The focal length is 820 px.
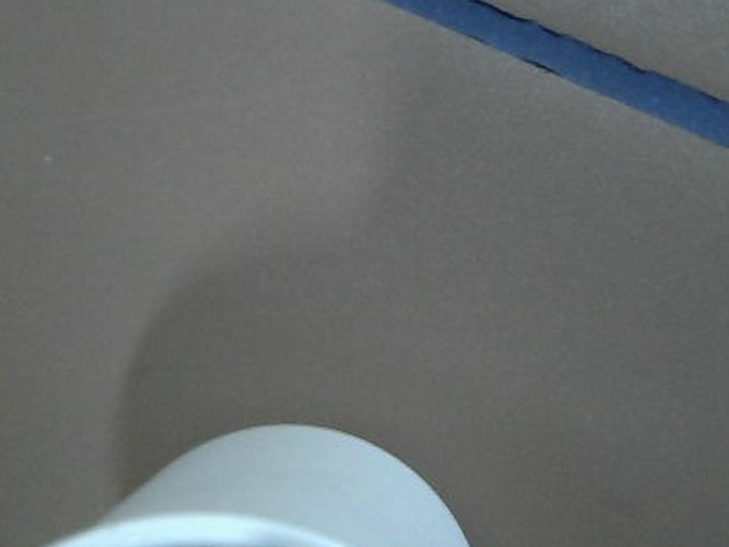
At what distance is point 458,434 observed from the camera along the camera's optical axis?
7.56 inches

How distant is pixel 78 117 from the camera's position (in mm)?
194

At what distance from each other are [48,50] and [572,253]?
5.25 inches

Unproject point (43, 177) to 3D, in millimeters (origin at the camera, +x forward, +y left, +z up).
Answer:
(195, 76, 23)

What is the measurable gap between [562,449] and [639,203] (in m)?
0.06

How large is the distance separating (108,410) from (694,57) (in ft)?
0.53

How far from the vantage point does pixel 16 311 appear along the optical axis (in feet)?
0.64

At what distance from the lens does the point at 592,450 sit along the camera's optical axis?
190 mm

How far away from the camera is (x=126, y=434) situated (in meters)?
0.20

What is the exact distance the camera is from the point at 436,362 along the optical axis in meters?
0.19

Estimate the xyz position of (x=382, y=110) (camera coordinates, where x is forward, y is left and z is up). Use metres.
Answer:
(0.191, -0.004, 0.039)

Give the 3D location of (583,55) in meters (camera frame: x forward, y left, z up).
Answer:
(0.188, -0.051, 0.051)

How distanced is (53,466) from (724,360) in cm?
15.9

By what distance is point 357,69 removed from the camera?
19.1cm

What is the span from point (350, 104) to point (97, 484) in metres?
0.11

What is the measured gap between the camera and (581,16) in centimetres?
18.8

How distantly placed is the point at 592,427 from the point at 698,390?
2.6 centimetres

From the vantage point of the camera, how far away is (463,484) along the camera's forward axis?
7.56 inches
